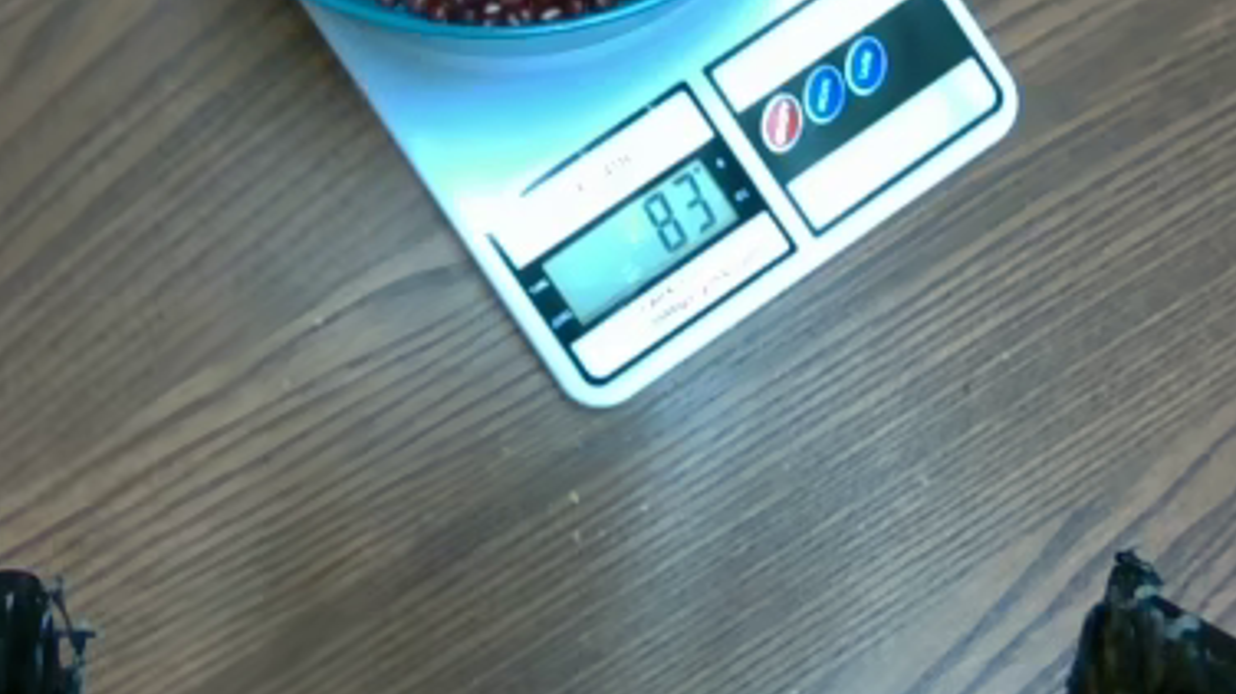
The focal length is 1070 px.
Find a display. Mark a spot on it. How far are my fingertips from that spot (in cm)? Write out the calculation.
Where the fingertips would meet: pixel (571, 637), depth ≈ 9.5 cm
Display: pixel (678, 218), depth ≈ 29.0 cm
Forward = object depth - fingertip depth = 29.0 - 9.5 = 19.5 cm
Right of the fingertips ≈ 2.7 cm
Down from the fingertips ≈ -4.5 cm
Total distance = sqrt(forward^2 + right^2 + down^2) = sqrt(19.5^2 + 2.7^2 + (-4.5)^2) = 20.2 cm
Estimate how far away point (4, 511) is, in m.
0.295
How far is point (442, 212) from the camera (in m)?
0.307
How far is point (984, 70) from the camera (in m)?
0.297
